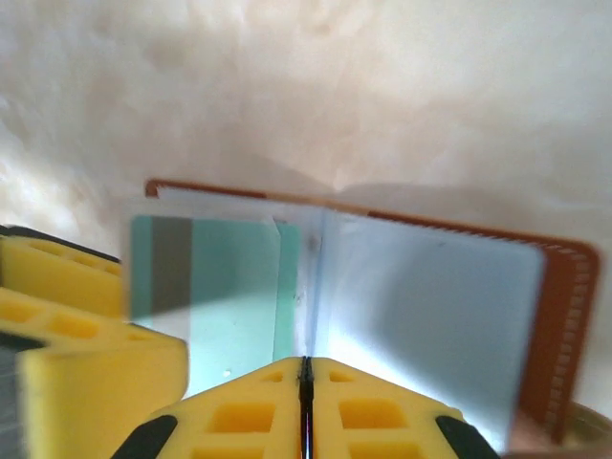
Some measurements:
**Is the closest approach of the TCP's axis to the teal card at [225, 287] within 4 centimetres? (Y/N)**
Y

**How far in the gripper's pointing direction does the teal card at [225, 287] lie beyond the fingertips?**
Looks like 3.6 centimetres.

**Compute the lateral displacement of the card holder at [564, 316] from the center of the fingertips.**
I'd say 6.2 centimetres right.

